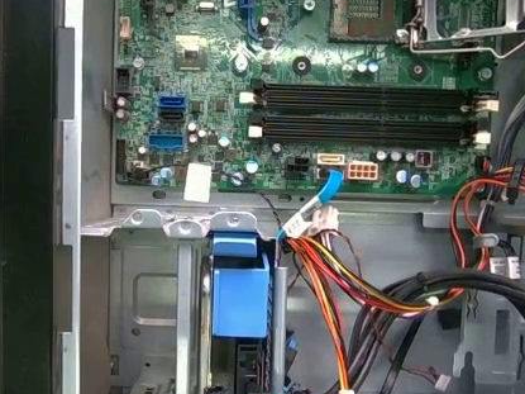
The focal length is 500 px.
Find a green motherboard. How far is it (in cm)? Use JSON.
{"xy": [267, 70], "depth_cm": 32.3}
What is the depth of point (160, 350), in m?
0.35
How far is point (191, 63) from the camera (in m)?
0.33
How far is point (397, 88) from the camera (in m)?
0.32
